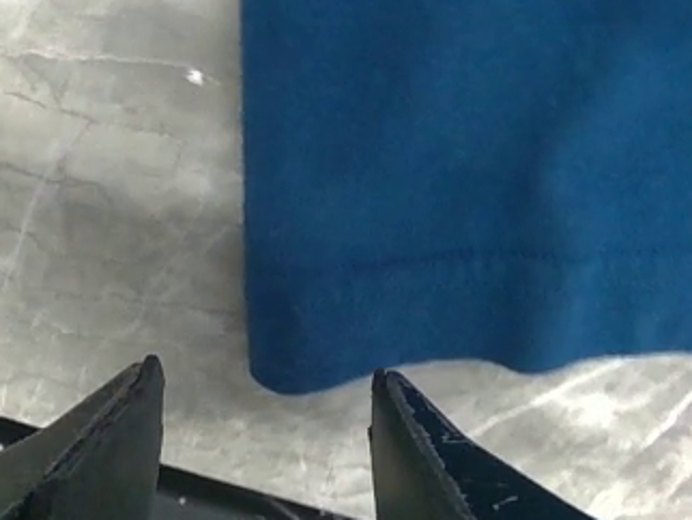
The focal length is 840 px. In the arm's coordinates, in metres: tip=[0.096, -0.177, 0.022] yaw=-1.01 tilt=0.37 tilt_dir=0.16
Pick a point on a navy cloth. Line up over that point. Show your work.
Navy cloth: pixel (617, 46)
Spot straight below the gripper: (256, 342)
Error right in the image ≈ 0.061 m
Error up in the image ≈ 0.055 m
Image right, in the arm's axes = (cos(yaw), sin(yaw)) = (cos(-1.01), sin(-1.01)) = (0.532, -0.847)
Image up, in the arm's axes = (-sin(yaw), cos(yaw)) = (0.847, 0.532)
Move = error right × image right + error up × image up = 0.061 × (0.532, -0.847) + 0.055 × (0.847, 0.532) = (0.079, -0.022) m
Goal = tip + move = (0.096, -0.177) + (0.079, -0.022) = (0.175, -0.199) m
Distance to move = √(0.079² + (-0.022)²) = 0.082 m
Already lined up (within 0.02 m)? 0.082 ≥ 0.02, so no
